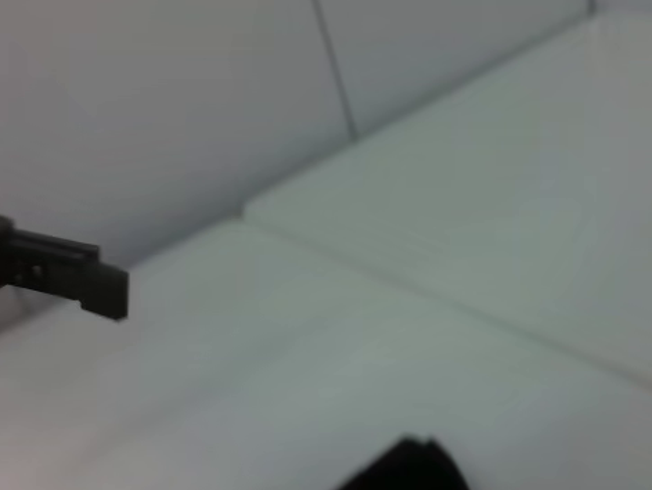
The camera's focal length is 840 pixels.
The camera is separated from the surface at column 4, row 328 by 0.829m.
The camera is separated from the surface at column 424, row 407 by 0.500m.
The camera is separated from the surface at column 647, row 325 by 0.508m.
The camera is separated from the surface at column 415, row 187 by 0.786m.
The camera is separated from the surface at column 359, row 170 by 0.859m.
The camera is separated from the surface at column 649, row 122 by 0.766m.
